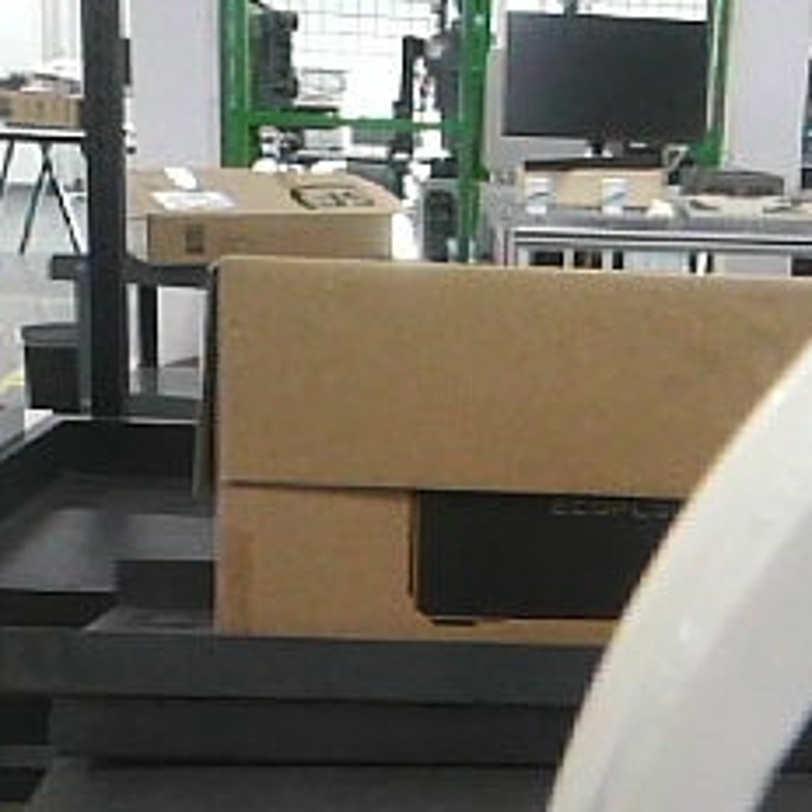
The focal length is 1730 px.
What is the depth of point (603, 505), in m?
1.013
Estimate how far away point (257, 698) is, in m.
0.997
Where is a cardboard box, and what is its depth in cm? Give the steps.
Pixel: (456, 449)
Edges: (521, 643), (533, 272)
Apparent span = √((533 − 521)² + (643 − 272)²) = 371 px
Real span ≈ 21.8 cm
Depth = focal length × real span / apparent span = 1730 × 21.8 / 371 = 101.7 cm
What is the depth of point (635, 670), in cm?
8.7
